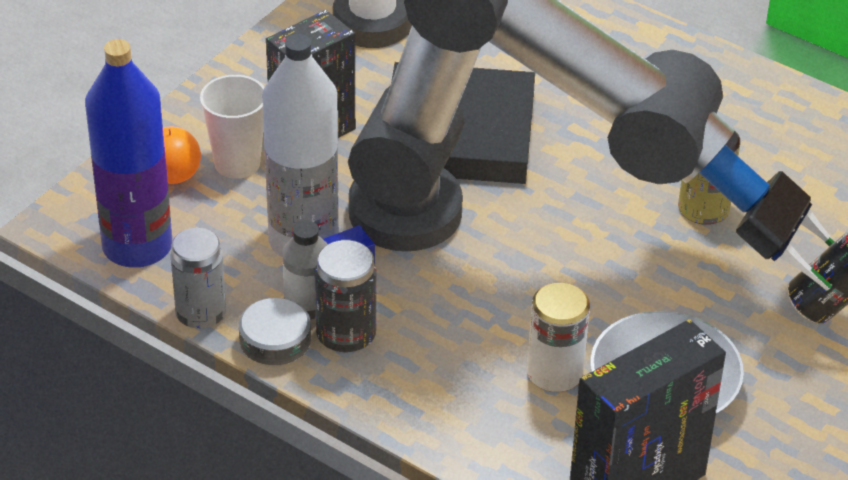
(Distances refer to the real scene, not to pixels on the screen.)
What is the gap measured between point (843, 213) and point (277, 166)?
73.2 centimetres

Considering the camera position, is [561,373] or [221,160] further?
[221,160]

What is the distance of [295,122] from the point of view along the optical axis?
2527 mm

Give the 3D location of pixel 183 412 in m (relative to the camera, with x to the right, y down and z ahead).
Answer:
(-0.227, 0.163, 2.047)

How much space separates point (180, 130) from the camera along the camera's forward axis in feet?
9.050

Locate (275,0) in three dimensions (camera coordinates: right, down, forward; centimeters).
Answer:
(-28.0, -45.2, 409.8)

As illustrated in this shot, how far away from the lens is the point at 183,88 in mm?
2920

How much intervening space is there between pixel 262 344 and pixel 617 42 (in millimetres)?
541

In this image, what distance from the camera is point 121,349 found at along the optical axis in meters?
2.049

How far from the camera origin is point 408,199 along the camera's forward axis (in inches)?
104.13

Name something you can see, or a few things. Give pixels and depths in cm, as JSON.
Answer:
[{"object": "bottle", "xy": [300, 145], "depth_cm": 255.1}]

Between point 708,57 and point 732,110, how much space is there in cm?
11.4

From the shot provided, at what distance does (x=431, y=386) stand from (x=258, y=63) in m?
0.635

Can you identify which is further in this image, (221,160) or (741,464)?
(221,160)

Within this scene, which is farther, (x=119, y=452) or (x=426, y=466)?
(x=426, y=466)

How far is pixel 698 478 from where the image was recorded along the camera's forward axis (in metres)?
2.442

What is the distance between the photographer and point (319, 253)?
2.517 m

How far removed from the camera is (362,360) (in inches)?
101.02
